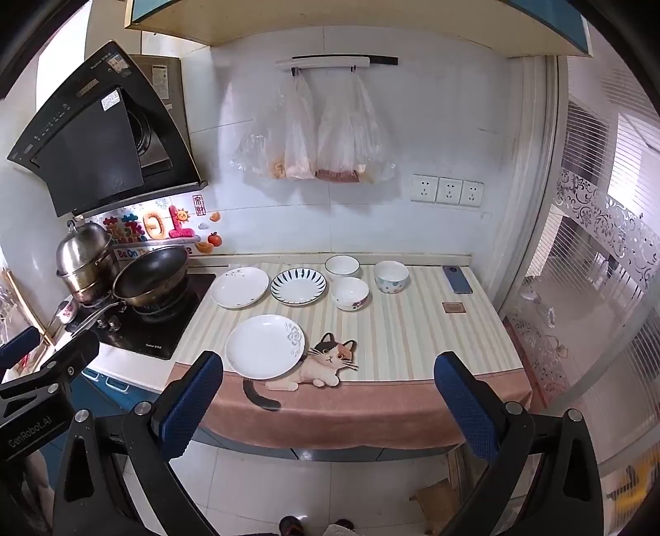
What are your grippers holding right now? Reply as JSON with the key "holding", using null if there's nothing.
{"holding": null}
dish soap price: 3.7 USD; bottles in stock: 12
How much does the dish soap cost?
The dish soap costs 3.7 USD.
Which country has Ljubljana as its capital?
Slovenia
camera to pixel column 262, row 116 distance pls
around 572 mm
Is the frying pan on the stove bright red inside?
No, the frying pan on the stove is dark, not bright red.
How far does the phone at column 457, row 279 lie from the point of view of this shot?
around 834 mm
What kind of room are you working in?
A kitchen
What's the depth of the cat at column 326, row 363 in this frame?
around 595 mm
